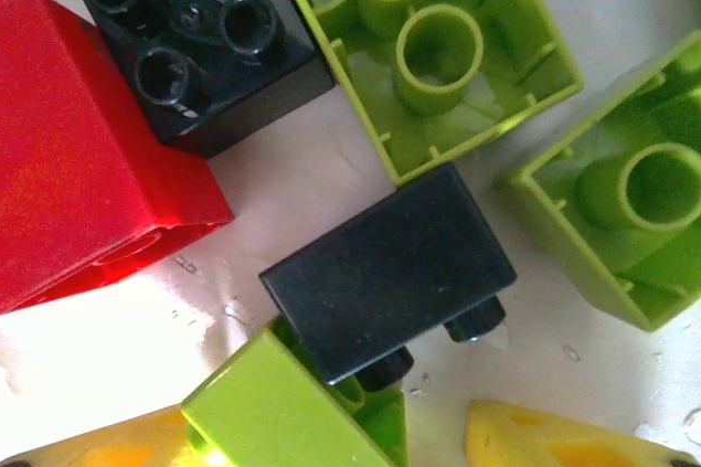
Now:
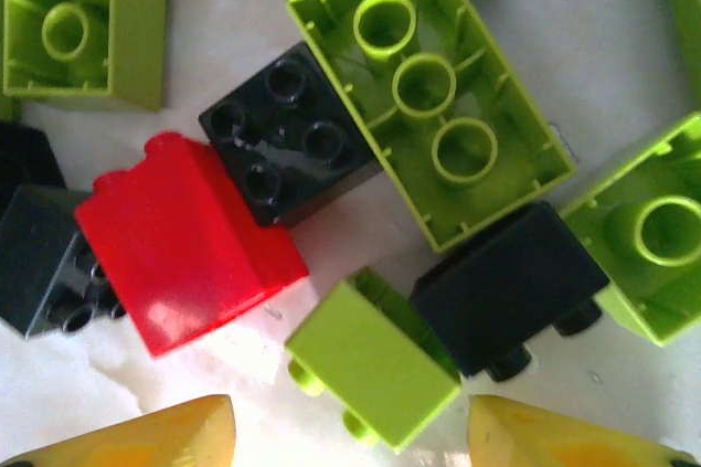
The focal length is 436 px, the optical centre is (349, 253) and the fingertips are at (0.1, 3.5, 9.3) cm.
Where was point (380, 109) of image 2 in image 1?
out of view
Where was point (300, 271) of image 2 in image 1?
[222, 213]
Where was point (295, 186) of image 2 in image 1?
[210, 88]
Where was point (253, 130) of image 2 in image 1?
[153, 5]
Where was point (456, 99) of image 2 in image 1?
out of view
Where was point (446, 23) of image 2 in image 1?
out of view
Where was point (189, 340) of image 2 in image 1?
[57, 292]
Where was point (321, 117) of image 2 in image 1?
out of view
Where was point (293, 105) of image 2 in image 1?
out of view
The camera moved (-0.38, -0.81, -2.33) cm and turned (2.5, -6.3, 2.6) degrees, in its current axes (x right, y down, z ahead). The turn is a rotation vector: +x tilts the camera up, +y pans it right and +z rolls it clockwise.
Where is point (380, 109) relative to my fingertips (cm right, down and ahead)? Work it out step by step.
Match in image 1: out of view, so can't triangulate
Depth: about 10.6 cm
Right of the camera = (x - centre x) * depth / focal length = (380 - 349) * 10.6 / 436 = 0.8 cm
Down from the camera = (y - centre y) * depth / focal length = (109 - 253) * 10.6 / 436 = -3.5 cm
From the fingertips = (right, down, depth) - fingertips = (0.8, -3.5, 10.6) - (0.1, 3.5, 9.3) = (0.7, -7.0, 1.3) cm
Is that point where the fingertips would close? no
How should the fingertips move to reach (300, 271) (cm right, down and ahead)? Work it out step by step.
Match in image 1: (222, 213)
Lens distortion: small
Corrected for the turn = (222, 213) rotated by (-2.5, 6.3, -2.6) degrees = (272, 237)
Shift in y = 237 - 271 = -34 px
Pixels from centre = 237 - 253 = -16 px
Depth = (focal length * move down - pixels from centre * move ahead) / shift = (436 * (-0.81) - (-16) * (-2.33)) / (-34) = (-353.16 - 37.28) / (-34) = -390.44 / (-34) = 11.5 cm
Right of the camera = (x - centre x) * depth / focal length = (300 - 349) * 11.5 / 436 = -1.3 cm
Down from the camera = (y - centre y) * depth / focal length = (271 - 253) * 11.5 / 436 = 0.5 cm
From the fingertips = (right, down, depth) - fingertips = (-1.3, 0.5, 11.5) - (0.1, 3.5, 9.3) = (-1.4, -3.0, 2.2) cm
Is that point where the fingertips would close? no
